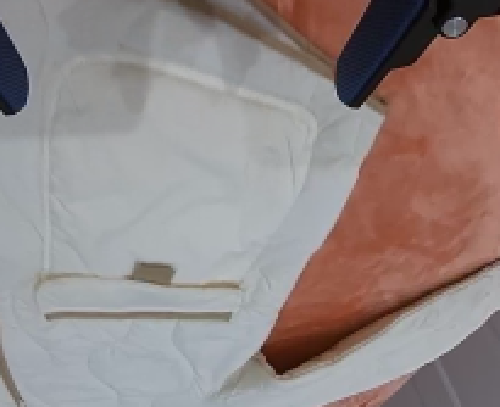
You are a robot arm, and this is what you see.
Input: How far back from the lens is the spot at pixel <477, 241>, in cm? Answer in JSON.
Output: {"result_cm": 35.4}
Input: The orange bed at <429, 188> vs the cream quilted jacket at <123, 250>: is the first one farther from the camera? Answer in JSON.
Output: {"result": true}
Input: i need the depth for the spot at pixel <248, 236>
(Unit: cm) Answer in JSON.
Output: {"result_cm": 25.6}
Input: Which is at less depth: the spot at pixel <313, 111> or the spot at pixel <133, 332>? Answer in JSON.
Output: {"result": "spot at pixel <313, 111>"}
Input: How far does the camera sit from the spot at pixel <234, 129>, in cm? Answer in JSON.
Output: {"result_cm": 20.5}
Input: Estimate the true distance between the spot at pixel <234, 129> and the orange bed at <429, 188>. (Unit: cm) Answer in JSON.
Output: {"result_cm": 18.3}
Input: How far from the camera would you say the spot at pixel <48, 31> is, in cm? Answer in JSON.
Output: {"result_cm": 14.6}
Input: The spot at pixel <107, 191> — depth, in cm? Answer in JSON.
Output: {"result_cm": 20.9}
